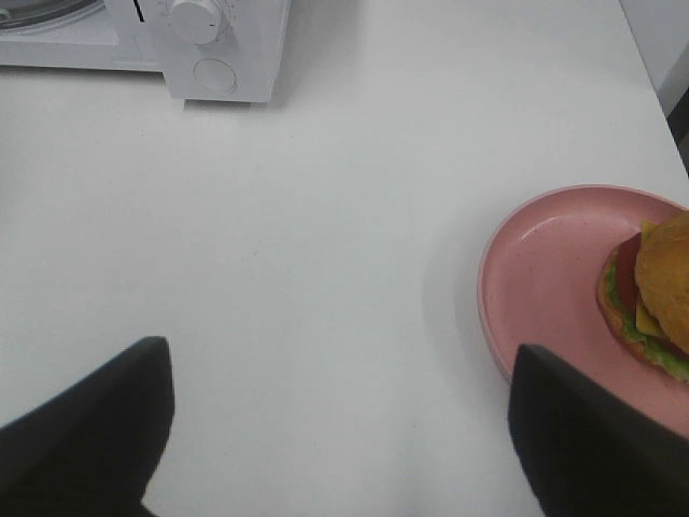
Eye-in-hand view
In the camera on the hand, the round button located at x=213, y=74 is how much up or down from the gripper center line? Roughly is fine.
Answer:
Up by 4 centimeters.
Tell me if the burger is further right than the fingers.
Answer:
Yep.
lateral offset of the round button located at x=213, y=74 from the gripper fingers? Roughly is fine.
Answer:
Left by 11 centimeters.
